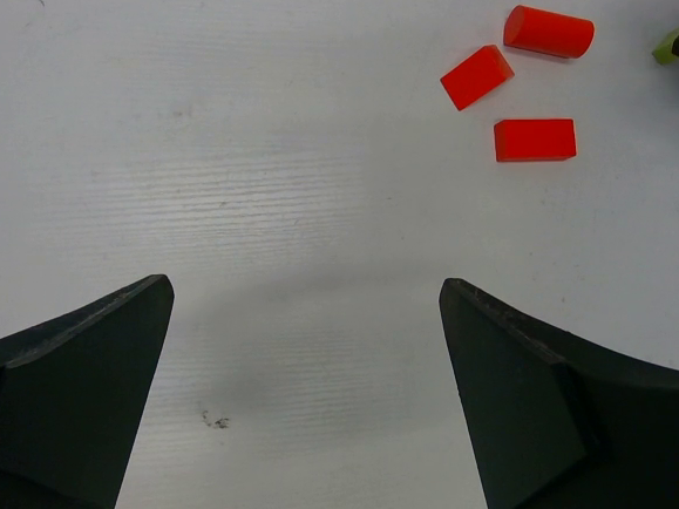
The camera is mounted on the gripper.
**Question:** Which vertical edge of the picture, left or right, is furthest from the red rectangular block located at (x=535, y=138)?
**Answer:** left

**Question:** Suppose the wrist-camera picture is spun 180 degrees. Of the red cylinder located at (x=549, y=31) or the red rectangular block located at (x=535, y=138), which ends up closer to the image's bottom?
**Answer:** the red cylinder

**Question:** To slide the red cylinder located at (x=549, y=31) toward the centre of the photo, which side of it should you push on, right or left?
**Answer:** right

